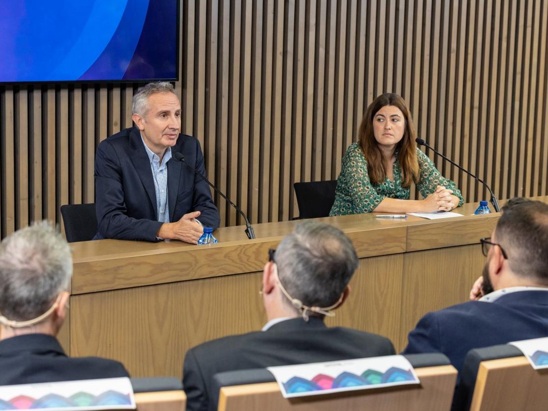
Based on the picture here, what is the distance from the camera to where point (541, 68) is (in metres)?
6.59

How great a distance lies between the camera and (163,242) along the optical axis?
3.07 metres

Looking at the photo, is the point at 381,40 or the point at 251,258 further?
the point at 381,40

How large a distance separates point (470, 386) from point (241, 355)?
0.51 m

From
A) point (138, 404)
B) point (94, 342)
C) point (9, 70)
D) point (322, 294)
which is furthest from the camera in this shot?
point (9, 70)

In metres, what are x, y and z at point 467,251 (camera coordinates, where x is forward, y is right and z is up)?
(3.54, 0.87, -0.21)

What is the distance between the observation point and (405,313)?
11.0 ft

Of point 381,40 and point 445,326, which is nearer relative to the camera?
point 445,326

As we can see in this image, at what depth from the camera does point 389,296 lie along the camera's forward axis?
3286 mm

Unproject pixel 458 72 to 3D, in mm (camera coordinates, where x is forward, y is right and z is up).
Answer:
(6151, 1446, 1041)

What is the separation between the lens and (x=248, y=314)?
291cm

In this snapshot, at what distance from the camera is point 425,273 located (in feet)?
11.2

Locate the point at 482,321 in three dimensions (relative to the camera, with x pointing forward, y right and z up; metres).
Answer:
(2.03, 0.54, -0.30)

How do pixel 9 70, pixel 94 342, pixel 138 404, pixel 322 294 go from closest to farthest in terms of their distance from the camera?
pixel 138 404 → pixel 322 294 → pixel 94 342 → pixel 9 70

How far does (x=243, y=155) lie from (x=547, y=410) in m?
3.64

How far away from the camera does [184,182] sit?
3722mm

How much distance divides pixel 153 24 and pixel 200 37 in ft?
1.13

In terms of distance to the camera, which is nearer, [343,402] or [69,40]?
[343,402]

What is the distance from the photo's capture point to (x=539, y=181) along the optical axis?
684 cm

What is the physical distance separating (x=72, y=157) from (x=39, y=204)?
1.12 ft

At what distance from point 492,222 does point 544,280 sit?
1531 mm

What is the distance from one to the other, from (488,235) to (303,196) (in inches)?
48.5

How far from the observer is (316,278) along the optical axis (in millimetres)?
1779
